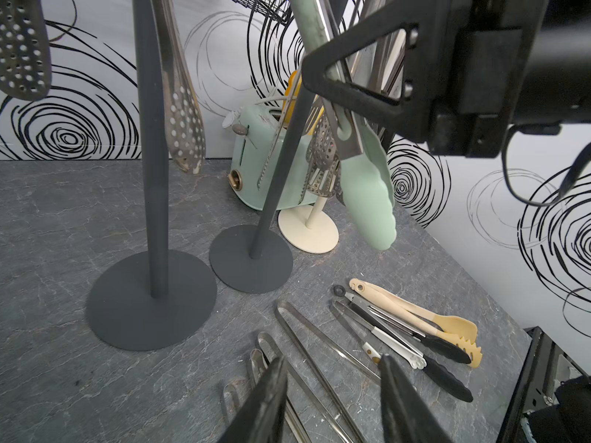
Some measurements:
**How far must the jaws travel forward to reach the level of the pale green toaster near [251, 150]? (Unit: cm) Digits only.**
37.9

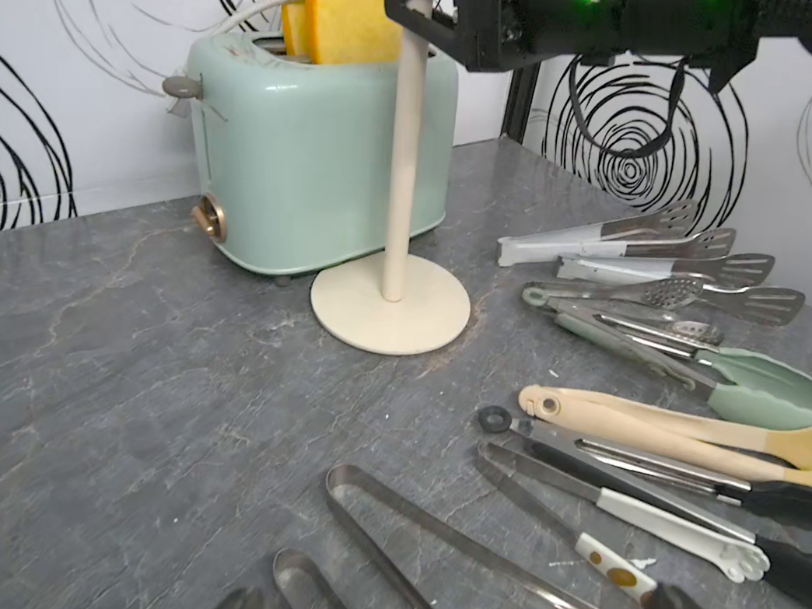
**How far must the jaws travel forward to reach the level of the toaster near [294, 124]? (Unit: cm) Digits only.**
33.2

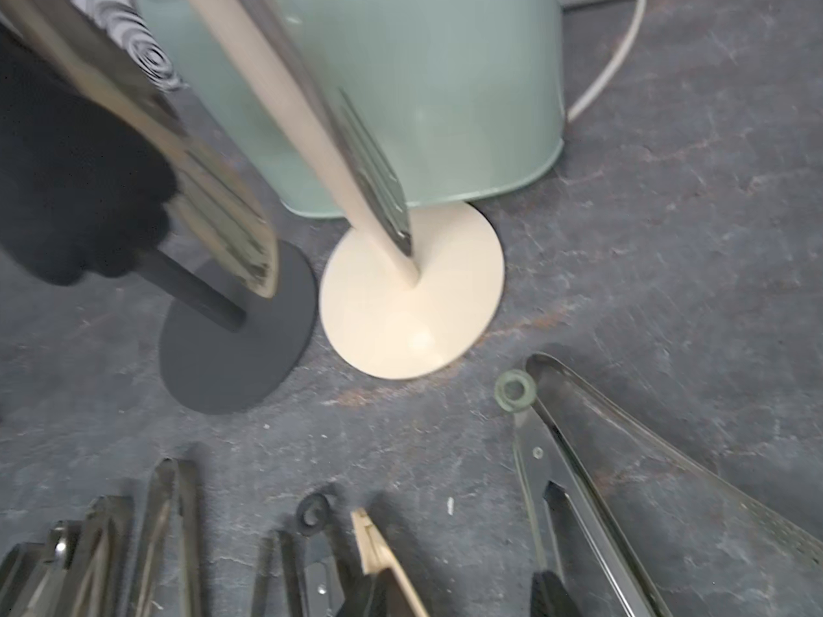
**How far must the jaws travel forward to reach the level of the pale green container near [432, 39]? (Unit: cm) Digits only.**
19.3

